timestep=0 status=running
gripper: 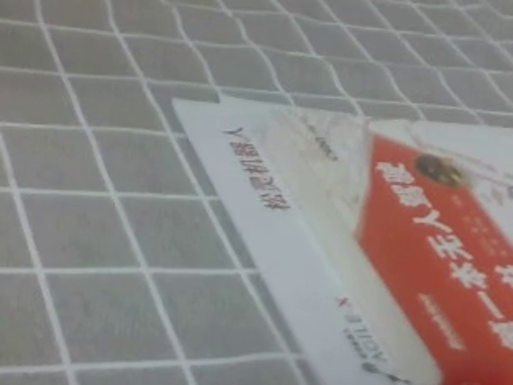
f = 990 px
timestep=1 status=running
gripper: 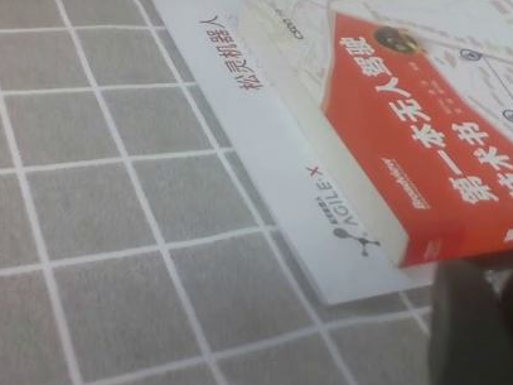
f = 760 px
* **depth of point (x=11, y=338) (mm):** 232
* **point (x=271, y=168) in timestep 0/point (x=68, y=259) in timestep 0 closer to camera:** point (x=68, y=259) in timestep 0
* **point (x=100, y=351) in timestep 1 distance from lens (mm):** 234
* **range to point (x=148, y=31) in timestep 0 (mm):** 542
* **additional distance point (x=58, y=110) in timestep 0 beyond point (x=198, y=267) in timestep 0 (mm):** 69
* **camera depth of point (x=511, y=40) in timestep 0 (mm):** 701
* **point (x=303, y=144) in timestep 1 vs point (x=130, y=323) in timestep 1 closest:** point (x=130, y=323) in timestep 1
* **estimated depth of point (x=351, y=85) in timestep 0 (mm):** 559
